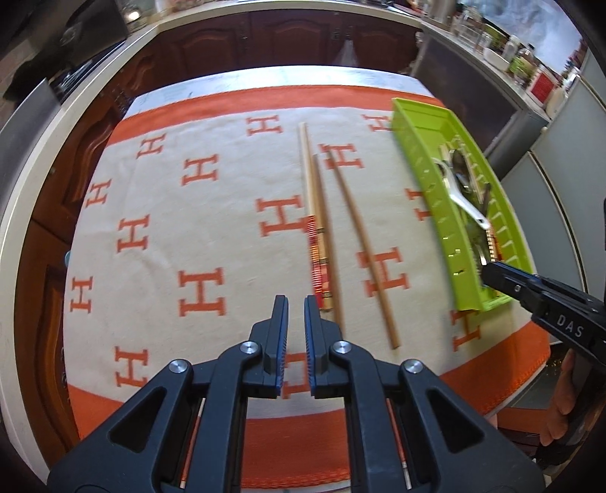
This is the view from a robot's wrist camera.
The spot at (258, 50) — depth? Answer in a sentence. The distance between the lens and the spot at (258, 50) is 69.3 centimeters.
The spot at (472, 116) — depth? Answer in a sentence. The distance between the lens and the spot at (472, 116) is 55.9 centimeters.
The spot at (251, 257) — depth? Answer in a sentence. The distance between the lens and the spot at (251, 257) is 21.6 centimeters.
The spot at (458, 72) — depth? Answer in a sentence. The distance between the lens and the spot at (458, 72) is 53.6 centimeters.
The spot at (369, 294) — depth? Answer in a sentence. The distance between the lens and the spot at (369, 294) is 20.5 centimeters.
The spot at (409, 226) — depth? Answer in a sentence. The distance between the lens and the spot at (409, 226) is 23.6 centimeters.
